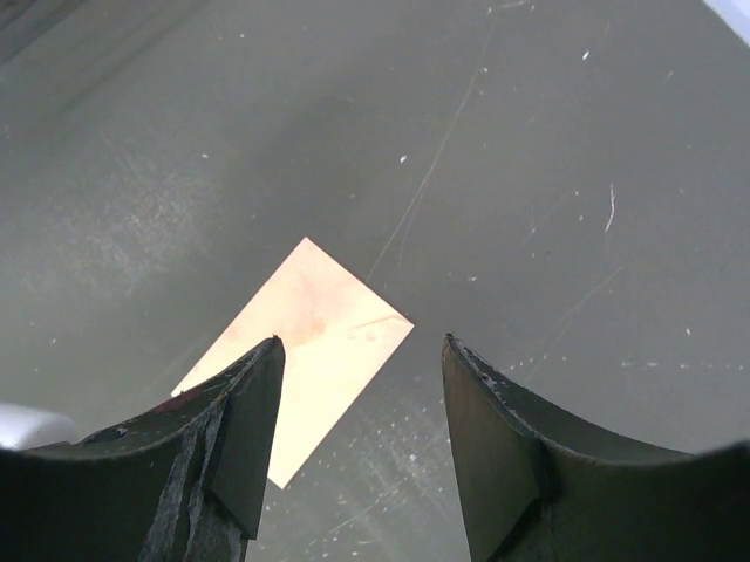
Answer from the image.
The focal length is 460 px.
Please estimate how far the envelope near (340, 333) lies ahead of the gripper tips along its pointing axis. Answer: 12.4cm
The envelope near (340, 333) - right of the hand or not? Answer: No
